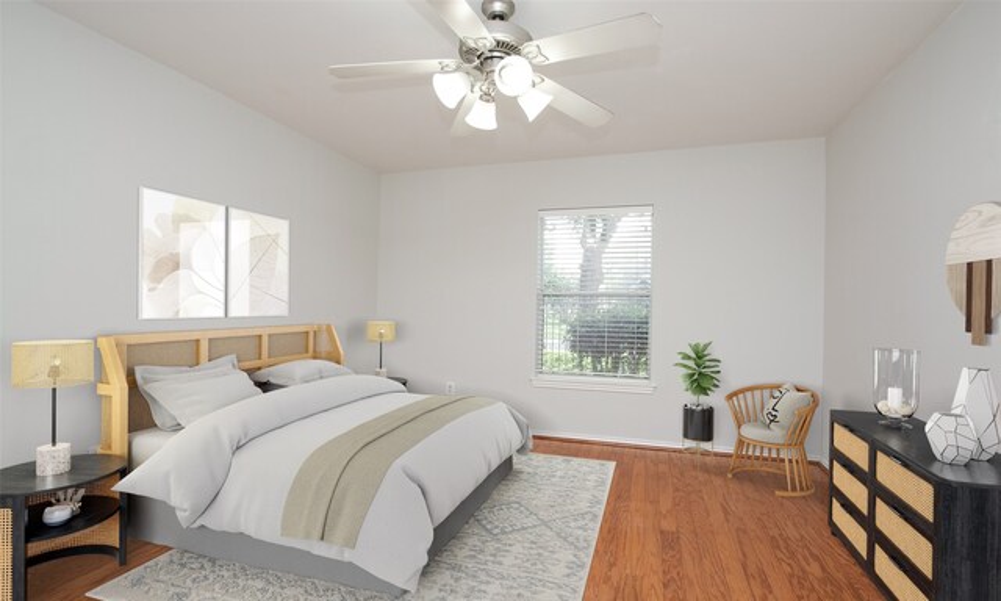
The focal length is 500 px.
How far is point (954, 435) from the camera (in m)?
2.018
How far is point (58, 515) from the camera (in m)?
2.375
